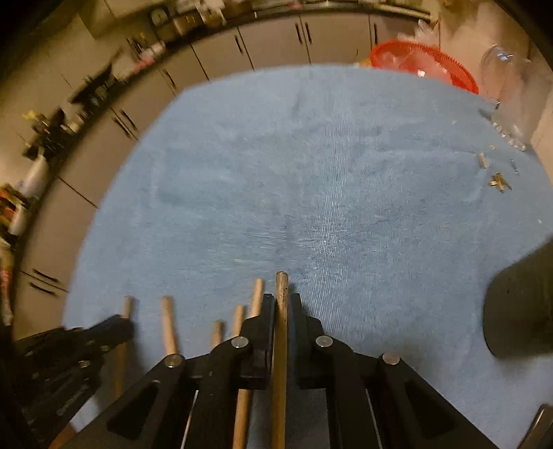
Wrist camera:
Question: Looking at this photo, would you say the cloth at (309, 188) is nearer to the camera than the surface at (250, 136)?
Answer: yes

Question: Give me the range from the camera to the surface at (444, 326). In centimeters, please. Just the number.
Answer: 9.8

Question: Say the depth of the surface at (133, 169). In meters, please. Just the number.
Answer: 0.268

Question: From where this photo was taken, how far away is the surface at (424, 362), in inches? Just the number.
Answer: 3.6

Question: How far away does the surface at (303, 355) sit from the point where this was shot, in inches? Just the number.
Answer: 2.8

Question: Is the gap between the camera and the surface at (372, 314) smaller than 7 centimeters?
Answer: no

